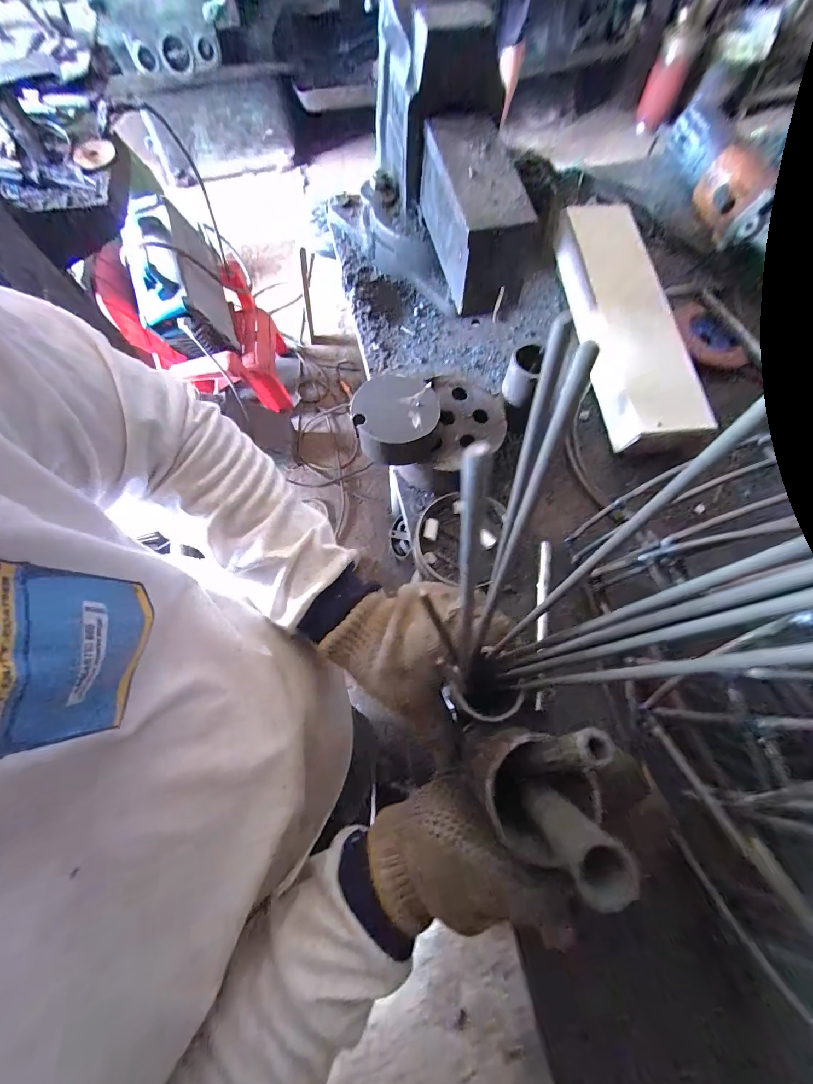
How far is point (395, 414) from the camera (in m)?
0.317
